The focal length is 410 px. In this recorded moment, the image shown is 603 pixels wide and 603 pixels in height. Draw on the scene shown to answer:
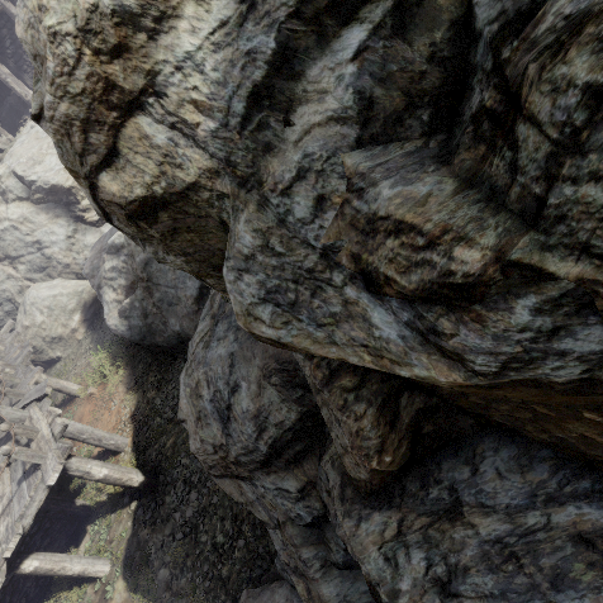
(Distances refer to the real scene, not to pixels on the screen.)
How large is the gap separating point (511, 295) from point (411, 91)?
0.72 metres

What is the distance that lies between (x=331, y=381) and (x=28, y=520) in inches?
356

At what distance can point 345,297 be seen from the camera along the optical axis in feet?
4.99

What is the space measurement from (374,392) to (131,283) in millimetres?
11035

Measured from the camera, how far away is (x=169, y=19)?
5.42ft

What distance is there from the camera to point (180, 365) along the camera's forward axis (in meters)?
12.0

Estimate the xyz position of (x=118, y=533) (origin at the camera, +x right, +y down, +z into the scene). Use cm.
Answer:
(-451, 579, 1005)

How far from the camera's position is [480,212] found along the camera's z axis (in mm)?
1177

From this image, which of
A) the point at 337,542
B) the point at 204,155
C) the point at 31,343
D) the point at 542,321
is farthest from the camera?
the point at 31,343

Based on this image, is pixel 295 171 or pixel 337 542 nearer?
pixel 295 171

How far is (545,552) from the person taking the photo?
220 cm

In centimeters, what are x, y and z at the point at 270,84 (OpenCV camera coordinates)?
(-10, -76, 151)

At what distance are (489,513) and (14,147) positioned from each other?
2159cm

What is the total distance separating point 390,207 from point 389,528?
8.28ft

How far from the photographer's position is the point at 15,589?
10.5 metres

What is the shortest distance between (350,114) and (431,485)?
253 cm

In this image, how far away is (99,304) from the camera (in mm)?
18180

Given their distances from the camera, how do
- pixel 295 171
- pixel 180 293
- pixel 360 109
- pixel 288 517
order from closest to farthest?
1. pixel 360 109
2. pixel 295 171
3. pixel 288 517
4. pixel 180 293

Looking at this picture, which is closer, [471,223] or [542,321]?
[542,321]

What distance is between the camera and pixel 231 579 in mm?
7269

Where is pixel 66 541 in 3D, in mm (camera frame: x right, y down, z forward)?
(-6363, 6577, 11137)

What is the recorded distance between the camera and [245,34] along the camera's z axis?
1.50 metres

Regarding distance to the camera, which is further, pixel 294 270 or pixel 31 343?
pixel 31 343
